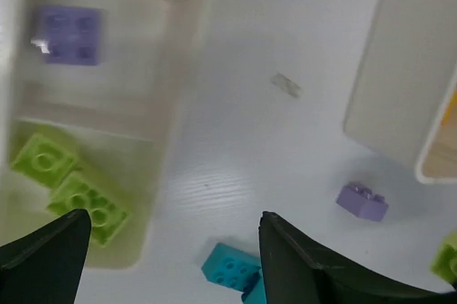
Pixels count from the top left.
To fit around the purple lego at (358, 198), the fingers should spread 2.7 centimeters.
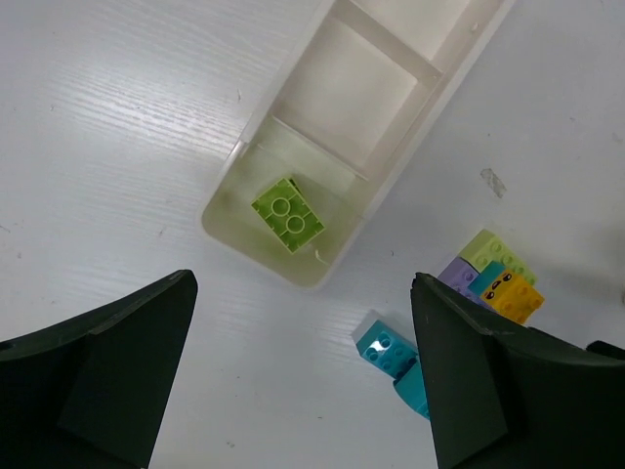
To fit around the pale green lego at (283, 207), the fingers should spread 3.0 centimeters.
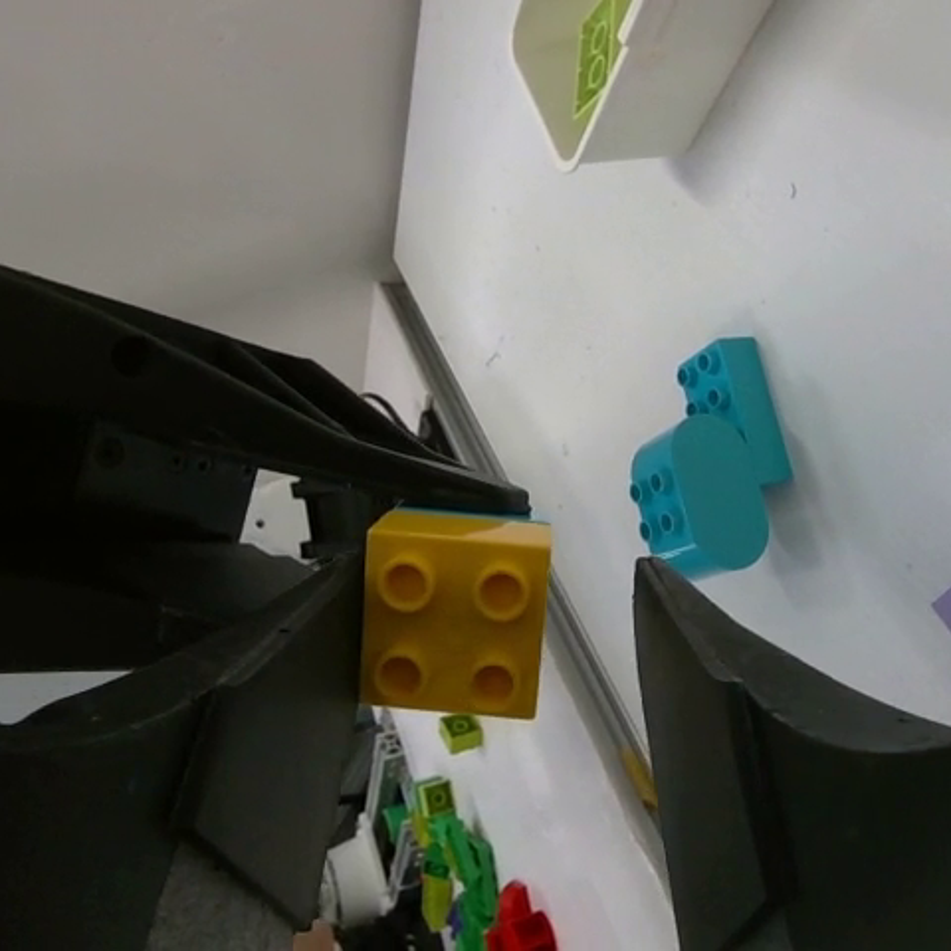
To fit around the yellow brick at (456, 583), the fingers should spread 3.1 centimeters.
